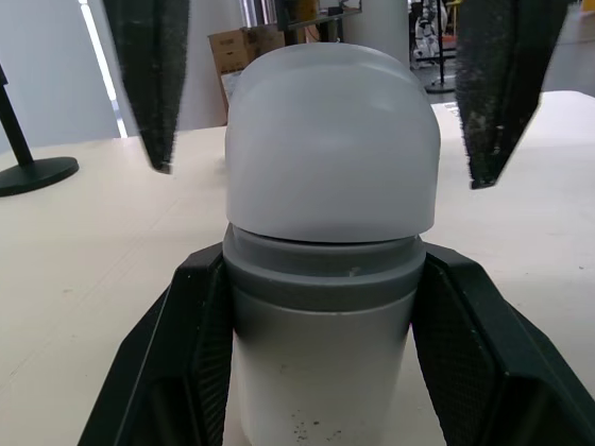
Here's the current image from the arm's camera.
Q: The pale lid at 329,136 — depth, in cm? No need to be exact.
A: roughly 7 centimetres
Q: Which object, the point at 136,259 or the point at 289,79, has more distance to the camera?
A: the point at 136,259
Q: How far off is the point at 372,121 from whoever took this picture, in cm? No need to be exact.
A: roughly 7 centimetres
